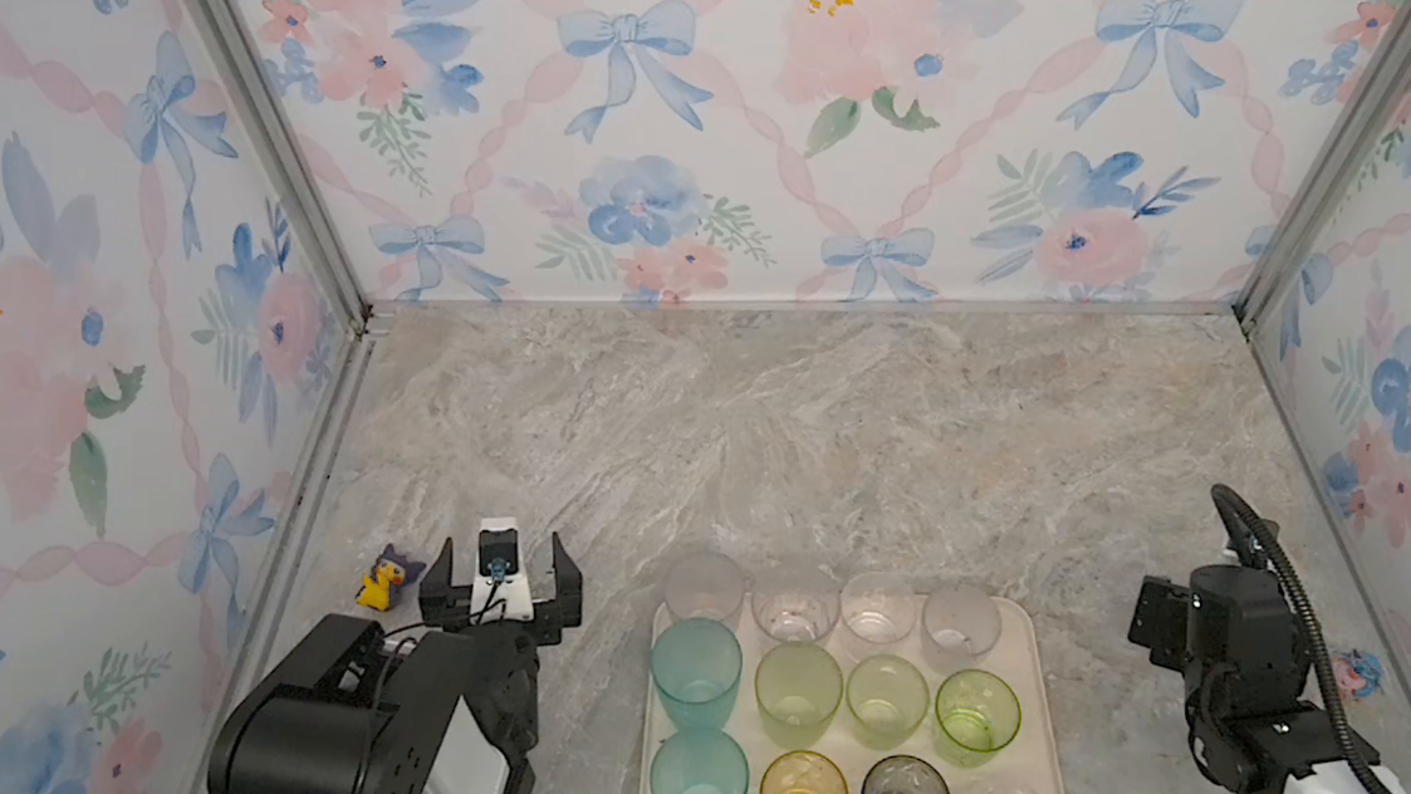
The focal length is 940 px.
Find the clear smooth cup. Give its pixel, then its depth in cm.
(790, 608), 96.1 cm
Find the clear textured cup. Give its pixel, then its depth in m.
(701, 589), 0.948 m
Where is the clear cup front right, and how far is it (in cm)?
(1027, 548), 102.1 cm
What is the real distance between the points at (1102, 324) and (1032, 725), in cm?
57.8
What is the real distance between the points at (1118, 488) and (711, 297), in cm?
57.1
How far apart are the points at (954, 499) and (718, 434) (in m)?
0.285
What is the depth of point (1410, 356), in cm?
100.0
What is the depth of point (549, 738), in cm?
88.3
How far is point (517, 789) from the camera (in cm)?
71.4
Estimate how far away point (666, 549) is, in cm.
101.8
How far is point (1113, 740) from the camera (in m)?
0.884
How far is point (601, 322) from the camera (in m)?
1.243
